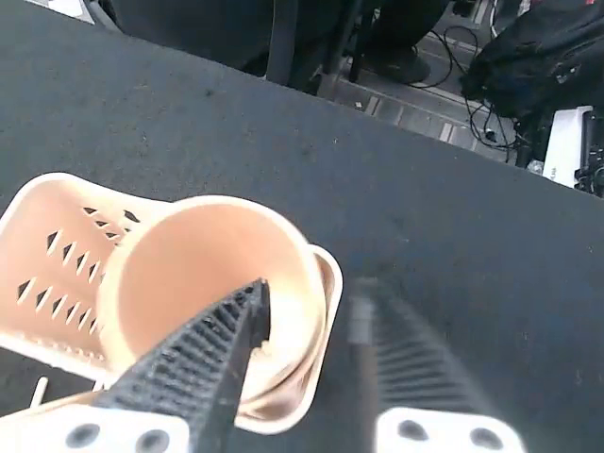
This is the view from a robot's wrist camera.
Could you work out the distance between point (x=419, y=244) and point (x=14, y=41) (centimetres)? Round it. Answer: 43 centimeters
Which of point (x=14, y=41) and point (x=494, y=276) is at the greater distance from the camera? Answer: point (x=14, y=41)
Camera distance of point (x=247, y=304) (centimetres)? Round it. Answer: 12 centimeters
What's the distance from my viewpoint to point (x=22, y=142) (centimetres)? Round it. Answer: 37 centimeters
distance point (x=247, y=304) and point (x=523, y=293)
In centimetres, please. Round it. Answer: 29 centimeters
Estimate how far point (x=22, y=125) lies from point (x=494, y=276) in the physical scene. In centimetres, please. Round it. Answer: 42 centimeters
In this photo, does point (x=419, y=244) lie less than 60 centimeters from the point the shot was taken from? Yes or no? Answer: yes
